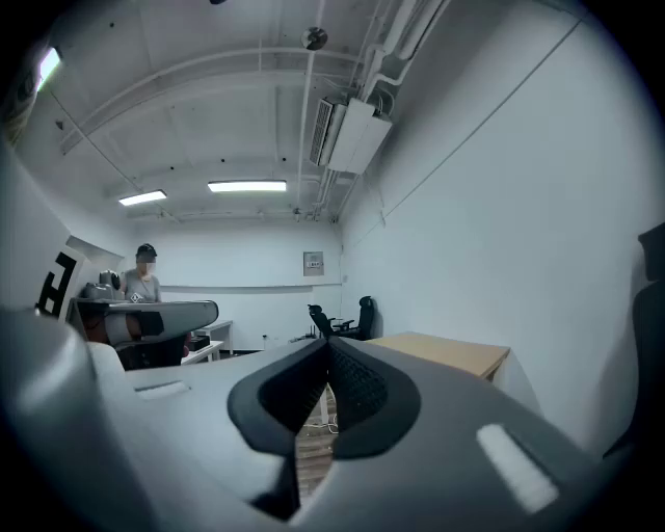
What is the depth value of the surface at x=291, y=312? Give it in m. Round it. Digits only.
3.2
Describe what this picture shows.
A wide-angle view past a gripper's dark fingertips shows a white-walled room with a person in a cap, tables, chairs and ceiling lights.
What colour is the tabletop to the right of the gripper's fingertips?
The tabletop is light tan.
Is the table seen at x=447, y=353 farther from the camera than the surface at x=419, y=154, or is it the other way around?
surface at x=419, y=154
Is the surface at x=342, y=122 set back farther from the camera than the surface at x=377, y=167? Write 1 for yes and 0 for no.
0
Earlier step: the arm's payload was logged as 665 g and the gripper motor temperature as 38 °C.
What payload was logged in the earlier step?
665 g
